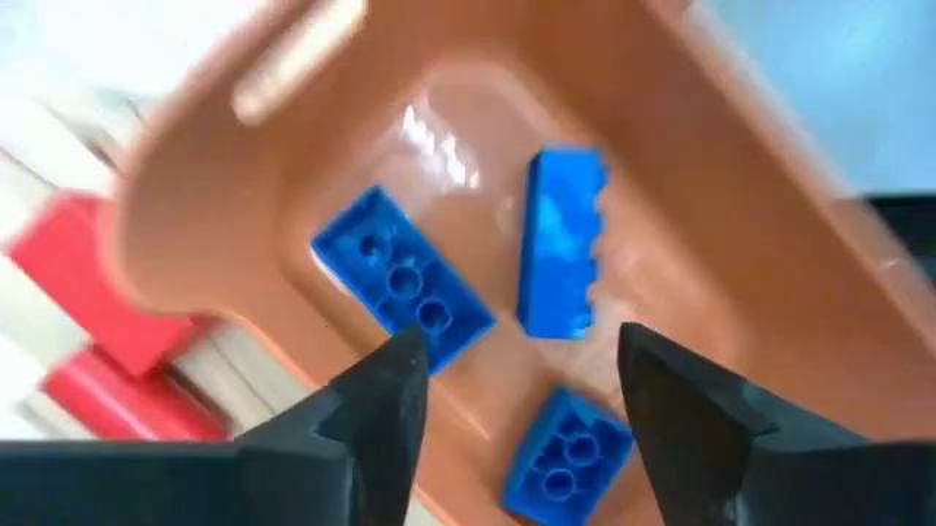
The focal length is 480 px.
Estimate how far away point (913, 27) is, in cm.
20.3
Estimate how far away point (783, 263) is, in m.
0.147
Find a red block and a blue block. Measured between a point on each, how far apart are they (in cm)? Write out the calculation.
Red block: pixel (53, 253), depth ≈ 15.7 cm
Blue block: pixel (372, 247), depth ≈ 16.5 cm
Difference across the image ≈ 10.5 cm
Depth difference = 16.5 - 15.7 = 0.8 cm
Total distance = √(difference across the image² + depth difference²) = √(10.5² + 0.8²) = 10.5 cm
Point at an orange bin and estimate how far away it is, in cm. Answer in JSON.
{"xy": [762, 271], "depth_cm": 15.7}
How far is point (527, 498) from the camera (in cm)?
17.1
